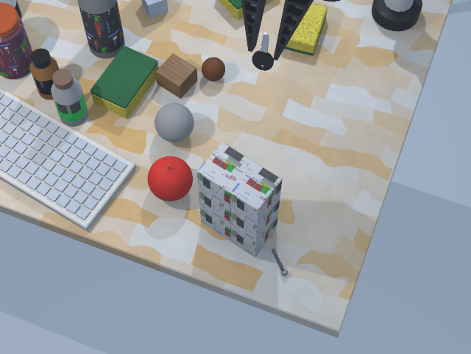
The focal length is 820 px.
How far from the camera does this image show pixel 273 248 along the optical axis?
1231 millimetres

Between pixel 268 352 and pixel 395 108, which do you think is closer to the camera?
pixel 395 108

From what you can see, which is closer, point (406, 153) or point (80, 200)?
point (80, 200)

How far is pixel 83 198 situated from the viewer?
1.250m

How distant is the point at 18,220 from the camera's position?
197.4cm

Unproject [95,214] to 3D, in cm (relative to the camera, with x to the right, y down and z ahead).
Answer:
(-21.3, 5.7, 124.1)

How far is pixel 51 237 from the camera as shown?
195.4 centimetres

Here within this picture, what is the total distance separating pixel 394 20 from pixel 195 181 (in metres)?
0.446

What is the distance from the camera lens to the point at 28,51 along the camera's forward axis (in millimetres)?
1340

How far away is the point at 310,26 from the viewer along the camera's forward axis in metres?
1.389

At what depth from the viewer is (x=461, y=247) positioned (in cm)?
194.4

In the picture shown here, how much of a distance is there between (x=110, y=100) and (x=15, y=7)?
25.8 centimetres

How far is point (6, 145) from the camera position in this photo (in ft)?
4.244

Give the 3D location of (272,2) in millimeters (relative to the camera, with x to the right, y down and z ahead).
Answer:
(66, -309, 1453)

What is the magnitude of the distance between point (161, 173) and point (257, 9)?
15.65 inches

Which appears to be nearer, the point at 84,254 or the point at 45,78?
the point at 45,78

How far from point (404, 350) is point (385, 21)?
2.581ft
